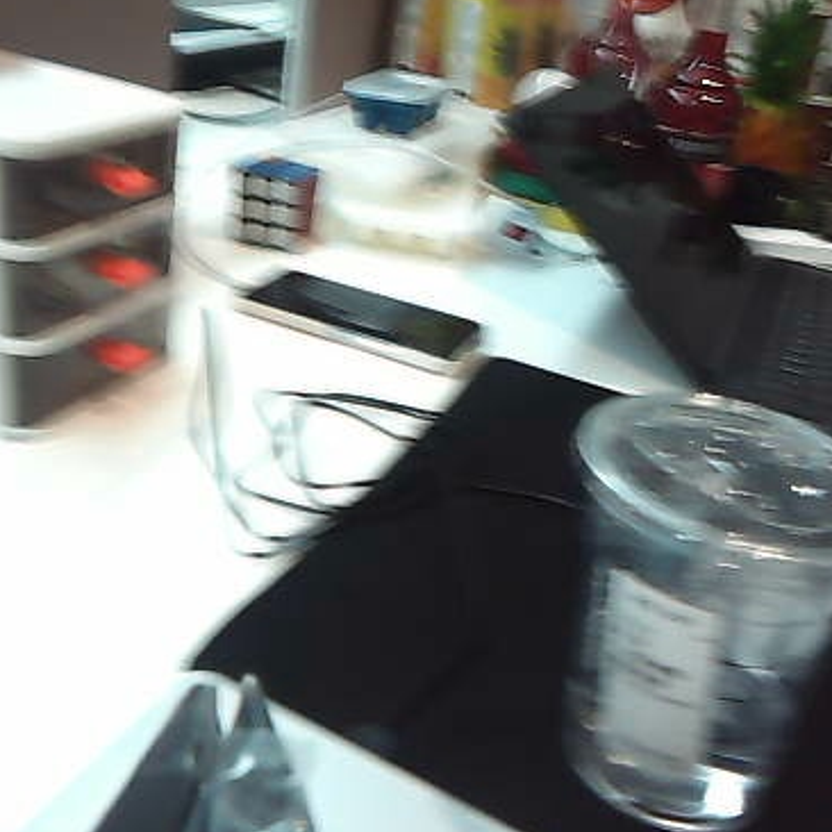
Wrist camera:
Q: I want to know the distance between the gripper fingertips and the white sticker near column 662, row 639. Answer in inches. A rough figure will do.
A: Around 10 in
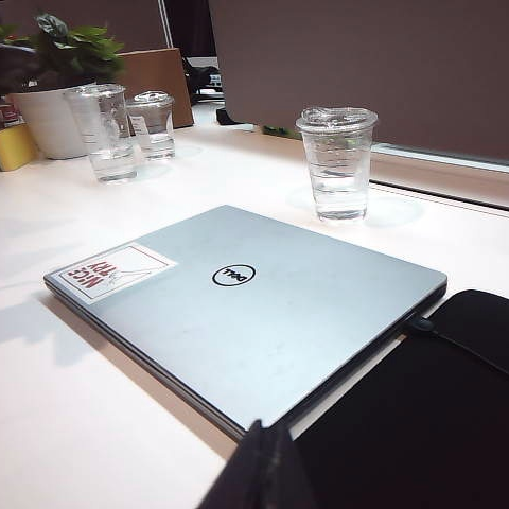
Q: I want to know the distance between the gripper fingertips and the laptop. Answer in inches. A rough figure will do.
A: Around 12 in
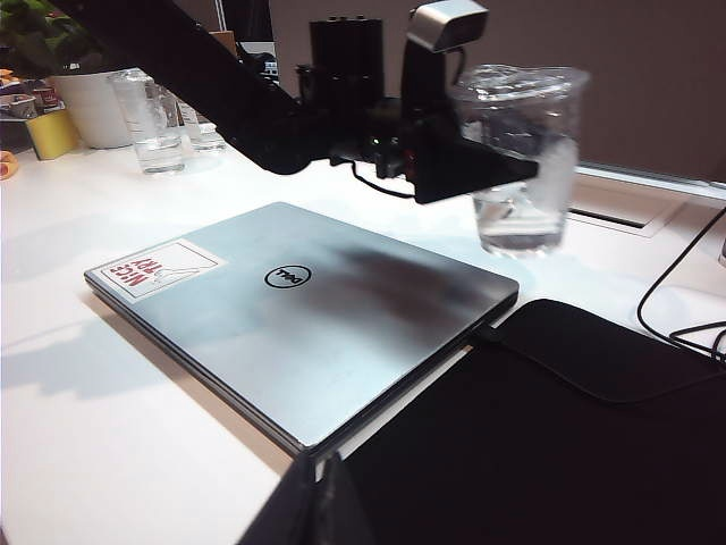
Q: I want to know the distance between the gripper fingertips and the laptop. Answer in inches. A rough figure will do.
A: Around 12 in
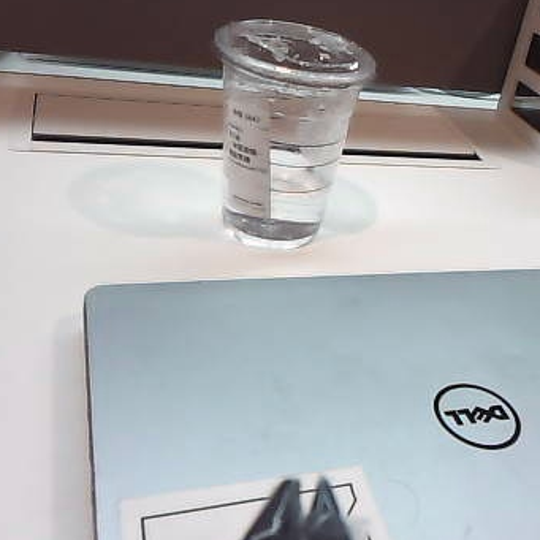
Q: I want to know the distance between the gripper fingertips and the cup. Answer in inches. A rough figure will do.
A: Around 13 in
